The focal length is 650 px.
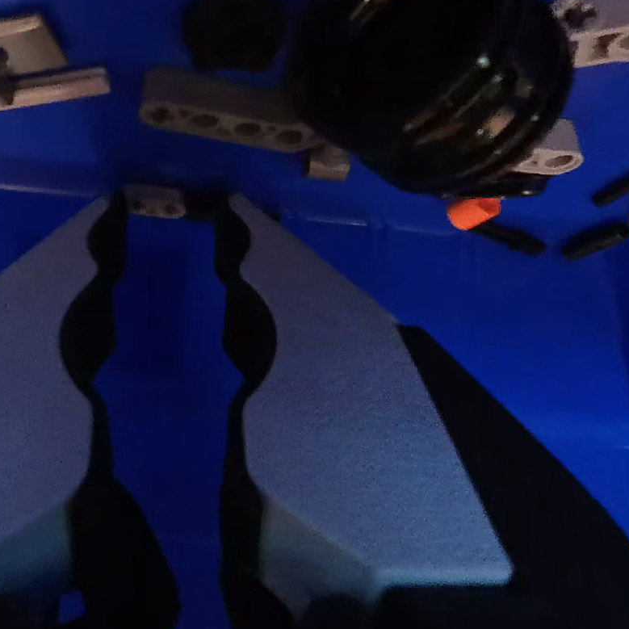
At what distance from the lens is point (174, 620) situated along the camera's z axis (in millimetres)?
122

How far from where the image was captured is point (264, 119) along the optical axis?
4.48 inches

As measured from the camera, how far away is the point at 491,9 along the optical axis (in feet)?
0.267

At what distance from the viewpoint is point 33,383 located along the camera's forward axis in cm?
7.8

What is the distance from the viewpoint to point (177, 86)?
107mm

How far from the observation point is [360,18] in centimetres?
8.9

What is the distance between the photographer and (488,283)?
0.591ft
